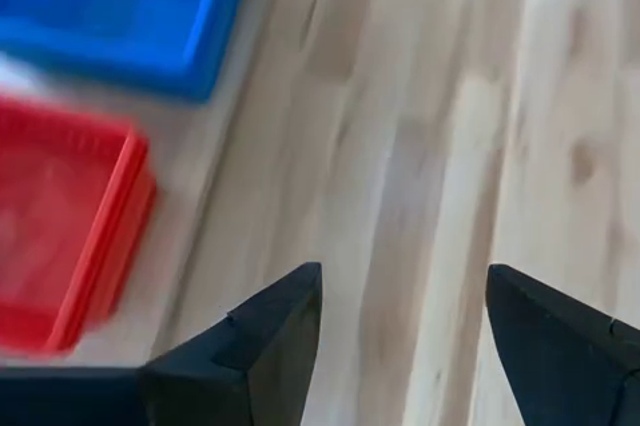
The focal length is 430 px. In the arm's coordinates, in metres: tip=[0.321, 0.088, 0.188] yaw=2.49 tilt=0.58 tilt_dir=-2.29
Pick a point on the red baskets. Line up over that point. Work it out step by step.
Red baskets: pixel (35, 233)
Where the gripper would land: (375, 303)
Offset right in the image ≈ -0.212 m
Offset up in the image ≈ 0.041 m
Image right, in the arm's axes = (cos(yaw), sin(yaw)) = (cos(2.49), sin(2.49)) = (-0.795, 0.606)
Image up, in the arm's axes = (-sin(yaw), cos(yaw)) = (-0.606, -0.795)
Move = offset right × image right + offset up × image up = -0.212 × (-0.795, 0.606) + 0.041 × (-0.606, -0.795) = (0.144, -0.161) m
Target = tip + move = (0.321, 0.088) + (0.144, -0.161) = (0.465, -0.073) m
Length of the move = √(0.144² + (-0.161)²) = 0.216 m
Lined up before the move (within 0.02 m)? 0.216 ≥ 0.02, so no
